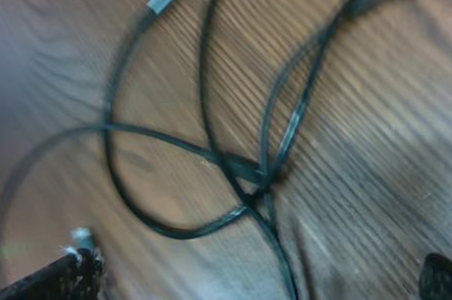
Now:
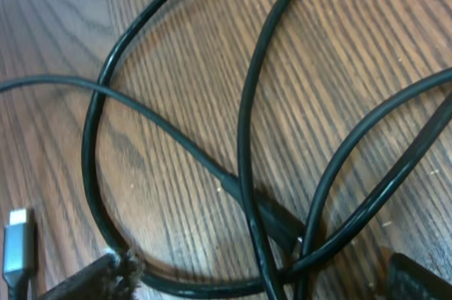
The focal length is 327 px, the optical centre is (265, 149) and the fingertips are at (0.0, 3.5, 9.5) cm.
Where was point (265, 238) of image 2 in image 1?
[233, 178]
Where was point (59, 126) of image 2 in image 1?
[87, 164]
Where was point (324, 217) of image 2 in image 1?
[271, 150]
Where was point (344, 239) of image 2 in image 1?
[284, 160]
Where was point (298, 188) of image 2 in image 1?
[254, 143]
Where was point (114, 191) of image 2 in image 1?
[141, 193]
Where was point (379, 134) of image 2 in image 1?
[292, 87]
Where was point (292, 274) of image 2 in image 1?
[258, 193]
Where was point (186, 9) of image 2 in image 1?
[146, 52]
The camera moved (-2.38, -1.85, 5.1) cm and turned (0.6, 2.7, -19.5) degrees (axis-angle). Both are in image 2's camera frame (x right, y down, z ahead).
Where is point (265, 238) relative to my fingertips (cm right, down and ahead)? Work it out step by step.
Same point in image 1: (233, 178)
Lens distortion: small
With the camera's turn undone = (233, 178) rotated by (-0.6, -2.7, 19.5) degrees = (209, 167)
Shift in y = 167 - 238 = -71 px
Pixels from centre = 167 - 149 = 18 px
Depth = (focal length × move down - pixels from centre × move ahead) / shift = (327 × (-1.85) - 18 × 5.1) / (-71) = (-604.95 - 91.8) / (-71) = -696.75 / (-71) = 9.8 cm
Right of the camera = (x - centre x) × depth / focal length = (265 - 265) × 9.8 / 327 = 0.0 cm
Down from the camera = (y - centre y) × depth / focal length = (238 - 149) × 9.8 / 327 = 2.7 cm
Offset = (right, down, depth) - fingertips = (0.0, 2.7, 9.8) - (0.0, 3.5, 9.5) = (0.0, -0.8, 0.3) cm
Would the fingertips close on that exact spot? maybe
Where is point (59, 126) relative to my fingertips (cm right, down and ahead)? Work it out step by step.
Same point in image 1: (87, 164)
Lens distortion: small
With the camera's turn undone = (87, 164) rotated by (-0.6, -2.7, 19.5) degrees = (72, 103)
Shift in y = 103 - 126 = -23 px
Pixels from centre = 103 - 149 = -46 px
Depth = (focal length × move down - pixels from centre × move ahead) / shift = (327 × (-1.85) - (-46) × 5.1) / (-23) = (-604.95 - (-234.6)) / (-23) = -370.35 / (-23) = 16.1 cm
Right of the camera = (x - centre x) × depth / focal length = (59 - 265) × 16.1 / 327 = -10.1 cm
Down from the camera = (y - centre y) × depth / focal length = (126 - 149) × 16.1 / 327 = -1.1 cm
Offset = (right, down, depth) - fingertips = (-10.1, -1.1, 16.1) - (0.0, 3.5, 9.5) = (-10.1, -4.6, 6.6) cm
Would the fingertips close on that exact spot? no
